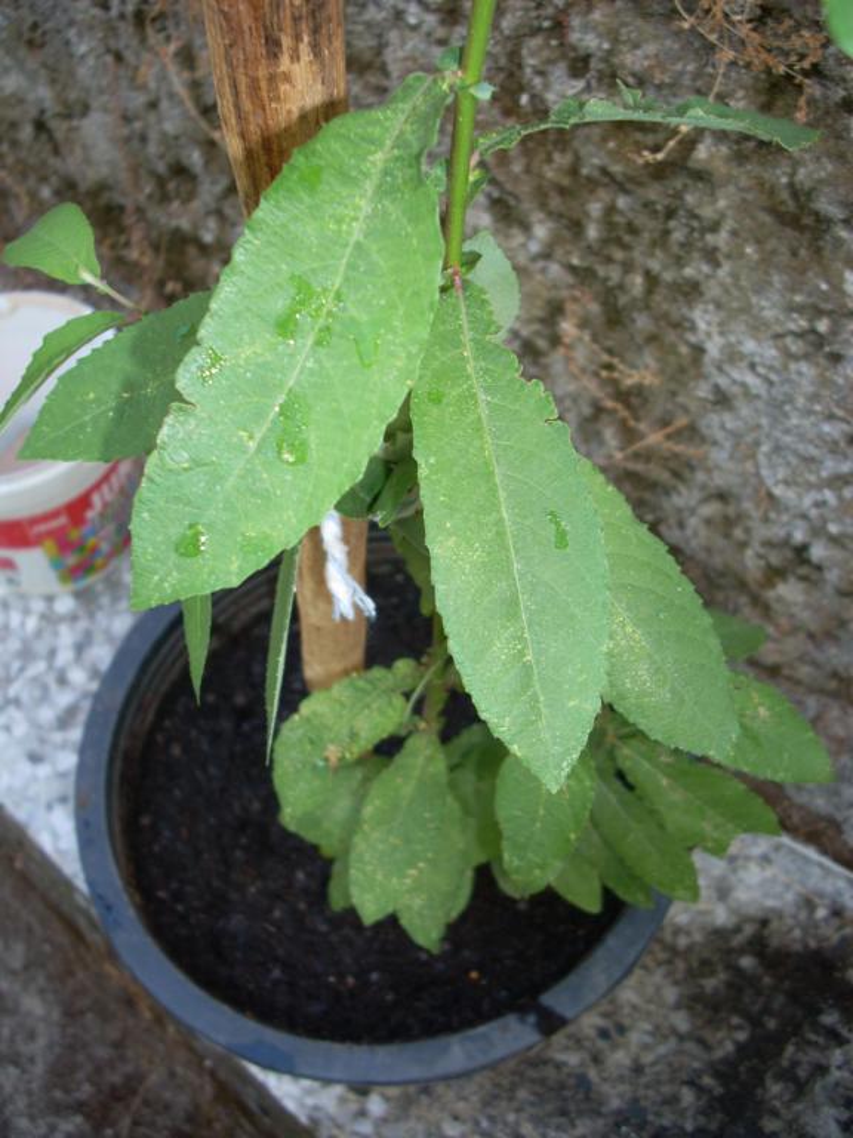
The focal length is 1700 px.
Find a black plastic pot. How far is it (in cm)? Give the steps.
Location: (211, 1014)
Endpoints: (82, 747), (504, 1058)
Size in pixels = sqrt((504 - 82)^2 + (1058 - 747)^2) = 524 px
Physical size: about 26.9 cm
Depth = focal length * physical size / size in pixels = 1700 * 26.9 / 524 = 87.3 cm
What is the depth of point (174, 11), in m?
0.945
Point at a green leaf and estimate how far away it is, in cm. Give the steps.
Location: (298, 351)
Endpoints: (178, 596), (431, 80)
Size in pixels = sqrt((431 - 178)^2 + (596 - 80)^2) = 575 px
Physical size: about 18.3 cm
Depth = focal length * physical size / size in pixels = 1700 * 18.3 / 575 = 54.1 cm
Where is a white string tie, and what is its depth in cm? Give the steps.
Location: (341, 572)
Endpoints: (326, 514), (354, 618)
Size in pixels = sqrt((354 - 326)^2 + (618 - 514)^2) = 108 px
Physical size: about 4.4 cm
Depth = focal length * physical size / size in pixels = 1700 * 4.4 / 108 = 69.3 cm
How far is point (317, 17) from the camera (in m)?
0.586
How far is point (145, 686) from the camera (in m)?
0.958
